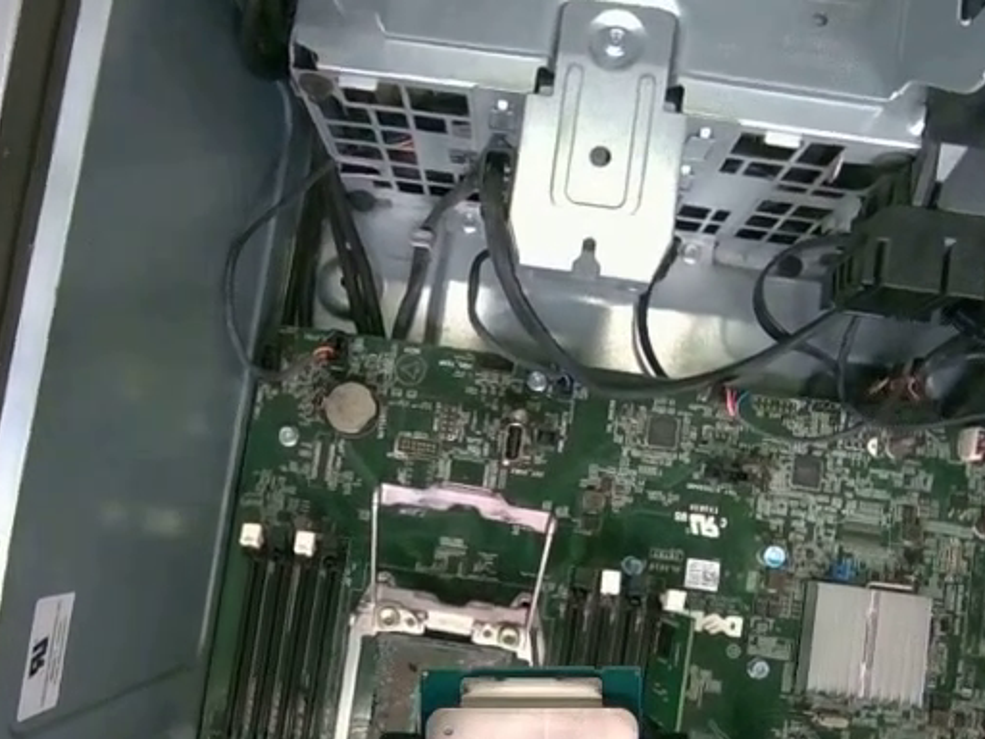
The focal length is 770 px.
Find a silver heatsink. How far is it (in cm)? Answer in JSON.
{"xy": [864, 634], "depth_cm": 28.3}
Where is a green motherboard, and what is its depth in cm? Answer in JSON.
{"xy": [714, 539], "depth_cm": 29.7}
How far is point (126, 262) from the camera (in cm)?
19.2
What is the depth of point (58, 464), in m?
0.177
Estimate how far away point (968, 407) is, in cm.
29.8
